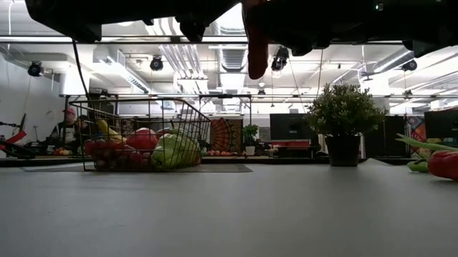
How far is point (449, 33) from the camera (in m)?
0.255
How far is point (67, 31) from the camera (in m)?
0.306
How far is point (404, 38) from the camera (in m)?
0.271
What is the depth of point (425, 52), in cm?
26.7
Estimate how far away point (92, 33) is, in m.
0.286
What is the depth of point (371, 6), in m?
0.246
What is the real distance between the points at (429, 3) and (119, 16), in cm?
34.4
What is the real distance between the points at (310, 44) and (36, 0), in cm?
34.8
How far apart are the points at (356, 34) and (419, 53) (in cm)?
8.1
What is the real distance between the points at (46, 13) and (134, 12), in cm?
11.4
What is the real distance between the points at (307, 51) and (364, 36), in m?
0.079
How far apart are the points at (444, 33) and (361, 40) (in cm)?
7.9
